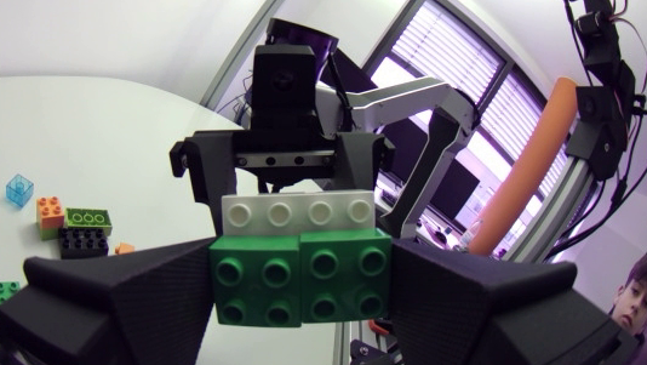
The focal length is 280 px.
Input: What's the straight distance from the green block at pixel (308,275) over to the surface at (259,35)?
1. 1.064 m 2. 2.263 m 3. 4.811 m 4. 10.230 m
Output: 1. 1.064 m
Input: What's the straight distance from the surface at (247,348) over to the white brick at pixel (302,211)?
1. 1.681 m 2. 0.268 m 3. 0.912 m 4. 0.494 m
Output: 2. 0.268 m
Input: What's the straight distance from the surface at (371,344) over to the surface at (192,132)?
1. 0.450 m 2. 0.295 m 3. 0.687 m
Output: 3. 0.687 m
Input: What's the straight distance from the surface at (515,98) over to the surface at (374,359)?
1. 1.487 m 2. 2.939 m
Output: 2. 2.939 m
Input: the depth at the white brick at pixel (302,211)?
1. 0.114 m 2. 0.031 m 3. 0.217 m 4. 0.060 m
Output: 1. 0.114 m
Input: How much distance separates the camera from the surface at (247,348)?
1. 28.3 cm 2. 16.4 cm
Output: 1. 28.3 cm
